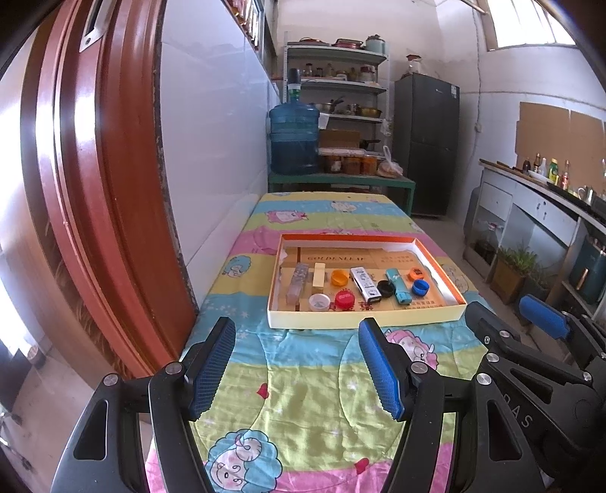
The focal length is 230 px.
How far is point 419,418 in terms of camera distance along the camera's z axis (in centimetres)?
5.0

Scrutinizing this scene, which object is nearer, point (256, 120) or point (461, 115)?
point (256, 120)

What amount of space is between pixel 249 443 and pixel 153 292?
0.614ft

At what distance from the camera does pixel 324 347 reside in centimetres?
27.7

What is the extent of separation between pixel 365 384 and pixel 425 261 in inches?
11.90

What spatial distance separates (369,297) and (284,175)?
0.987 metres

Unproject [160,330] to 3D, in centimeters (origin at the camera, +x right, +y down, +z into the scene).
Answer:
(-16.5, 8.4, 23.5)

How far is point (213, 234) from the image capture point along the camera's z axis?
39.3 cm

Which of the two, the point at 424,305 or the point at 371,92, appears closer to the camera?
the point at 424,305

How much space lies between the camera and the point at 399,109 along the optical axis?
1808 mm

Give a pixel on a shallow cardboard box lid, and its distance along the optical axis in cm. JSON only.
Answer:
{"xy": [328, 320], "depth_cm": 29.2}

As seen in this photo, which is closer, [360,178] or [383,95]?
[360,178]

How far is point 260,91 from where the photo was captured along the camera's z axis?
30.88 inches

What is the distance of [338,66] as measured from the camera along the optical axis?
1.827m

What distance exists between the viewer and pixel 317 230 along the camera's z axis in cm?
57.2

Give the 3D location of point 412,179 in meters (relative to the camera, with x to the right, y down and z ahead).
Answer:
(1.093, -0.768, 1.960)

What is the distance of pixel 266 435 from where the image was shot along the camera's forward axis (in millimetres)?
179

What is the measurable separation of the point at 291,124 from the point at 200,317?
3.478 feet
